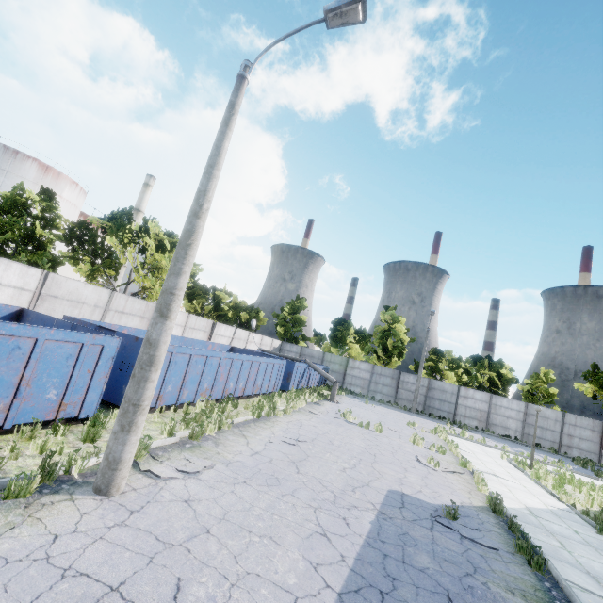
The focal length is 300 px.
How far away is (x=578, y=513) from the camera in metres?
10.6

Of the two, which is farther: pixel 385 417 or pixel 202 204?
pixel 385 417

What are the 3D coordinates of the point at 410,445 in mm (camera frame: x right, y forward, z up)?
(5451, 15102, -7197)

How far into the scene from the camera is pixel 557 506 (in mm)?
11016

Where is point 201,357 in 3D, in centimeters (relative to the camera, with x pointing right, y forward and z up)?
(-386, 1159, -216)

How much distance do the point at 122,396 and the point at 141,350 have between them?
16.1 feet

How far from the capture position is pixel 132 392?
5.39 m

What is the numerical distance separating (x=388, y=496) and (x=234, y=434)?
4.96 meters

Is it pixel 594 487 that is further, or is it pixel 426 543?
pixel 594 487

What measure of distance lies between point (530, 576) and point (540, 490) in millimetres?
9151

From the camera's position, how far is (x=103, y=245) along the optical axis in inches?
779

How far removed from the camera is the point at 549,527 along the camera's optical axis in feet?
29.2

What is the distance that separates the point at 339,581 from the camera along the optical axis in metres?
4.52

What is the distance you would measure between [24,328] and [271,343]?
2909cm

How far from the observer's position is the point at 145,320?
1738cm

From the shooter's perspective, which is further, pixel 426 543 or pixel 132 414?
pixel 426 543

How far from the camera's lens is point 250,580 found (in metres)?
4.11

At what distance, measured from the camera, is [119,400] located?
9.24 meters

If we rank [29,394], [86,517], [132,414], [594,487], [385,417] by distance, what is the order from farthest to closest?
[385,417]
[594,487]
[29,394]
[132,414]
[86,517]

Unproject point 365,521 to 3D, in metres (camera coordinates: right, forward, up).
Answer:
(1.37, 6.48, -4.73)

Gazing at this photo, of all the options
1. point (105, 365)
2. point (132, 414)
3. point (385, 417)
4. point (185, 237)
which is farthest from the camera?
point (385, 417)

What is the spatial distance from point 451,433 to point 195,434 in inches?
785

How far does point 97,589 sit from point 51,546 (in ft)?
3.16
